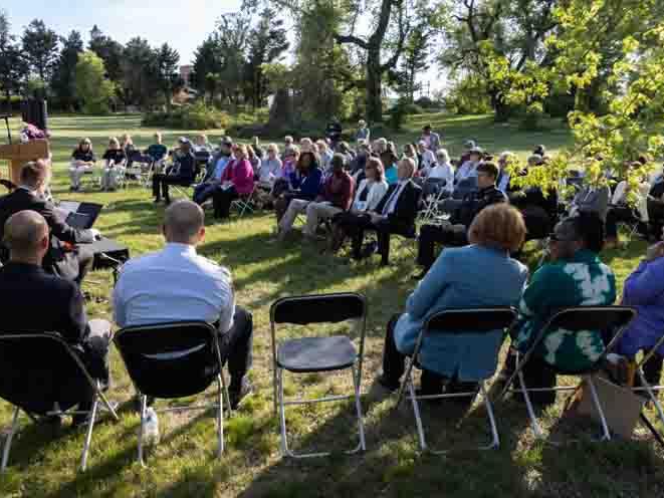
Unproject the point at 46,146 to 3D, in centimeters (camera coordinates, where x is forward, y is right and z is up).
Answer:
(962, -495, 179)

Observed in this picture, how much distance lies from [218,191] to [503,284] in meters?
7.56

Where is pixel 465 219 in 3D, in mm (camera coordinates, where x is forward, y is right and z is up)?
(6886, 1663, 369)

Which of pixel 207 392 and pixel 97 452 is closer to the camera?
pixel 97 452

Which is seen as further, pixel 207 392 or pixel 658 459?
pixel 207 392

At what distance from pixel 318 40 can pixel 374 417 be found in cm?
3454

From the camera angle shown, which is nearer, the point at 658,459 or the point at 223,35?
the point at 658,459

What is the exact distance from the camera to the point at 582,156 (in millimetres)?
4323

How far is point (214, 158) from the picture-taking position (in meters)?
12.1

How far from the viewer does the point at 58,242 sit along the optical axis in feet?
17.1

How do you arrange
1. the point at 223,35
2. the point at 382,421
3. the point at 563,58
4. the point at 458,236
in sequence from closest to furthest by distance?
the point at 382,421 → the point at 563,58 → the point at 458,236 → the point at 223,35

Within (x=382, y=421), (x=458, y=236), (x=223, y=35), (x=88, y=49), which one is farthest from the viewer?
(x=88, y=49)

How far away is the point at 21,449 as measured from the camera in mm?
3333

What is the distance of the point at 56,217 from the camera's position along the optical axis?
504 centimetres

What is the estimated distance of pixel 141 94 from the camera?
7069 centimetres

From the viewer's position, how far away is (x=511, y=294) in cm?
331

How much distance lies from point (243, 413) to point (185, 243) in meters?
1.32

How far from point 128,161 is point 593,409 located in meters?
13.3

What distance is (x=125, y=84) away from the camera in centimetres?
7095

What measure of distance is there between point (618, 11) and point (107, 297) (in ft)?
18.4

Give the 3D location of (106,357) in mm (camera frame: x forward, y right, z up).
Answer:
(3582, -1454, -704)

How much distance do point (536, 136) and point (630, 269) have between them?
28744 millimetres

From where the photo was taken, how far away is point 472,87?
23.1ft
